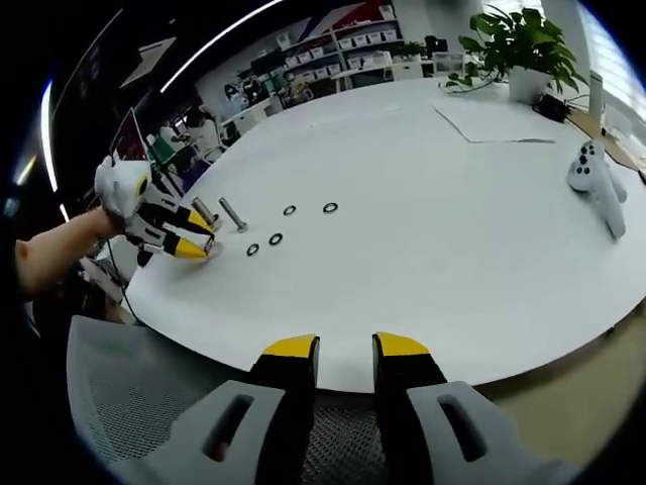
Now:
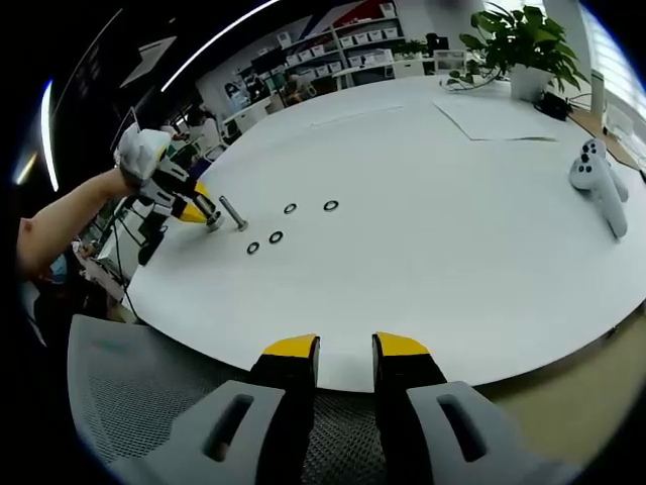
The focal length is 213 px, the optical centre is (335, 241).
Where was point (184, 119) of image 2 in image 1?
[183, 121]
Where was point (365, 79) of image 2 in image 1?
[364, 81]
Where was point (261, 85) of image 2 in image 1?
[259, 87]
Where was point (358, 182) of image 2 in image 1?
[358, 184]
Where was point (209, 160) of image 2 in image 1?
[208, 161]
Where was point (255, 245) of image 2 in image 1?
[255, 246]
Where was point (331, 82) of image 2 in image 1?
[330, 84]
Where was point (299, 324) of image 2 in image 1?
[298, 326]
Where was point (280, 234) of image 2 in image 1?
[279, 236]
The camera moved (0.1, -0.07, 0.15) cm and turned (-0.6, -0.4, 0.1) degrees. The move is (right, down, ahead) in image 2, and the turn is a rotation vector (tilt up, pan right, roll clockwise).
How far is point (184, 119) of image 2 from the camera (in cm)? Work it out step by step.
Same point in image 1: (183, 121)
Lens distortion: too large to triangulate
Estimated depth ≈ 345.1 cm
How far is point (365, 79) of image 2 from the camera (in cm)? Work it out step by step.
Same point in image 1: (364, 81)
Lens distortion: too large to triangulate
Estimated depth ≈ 345.8 cm
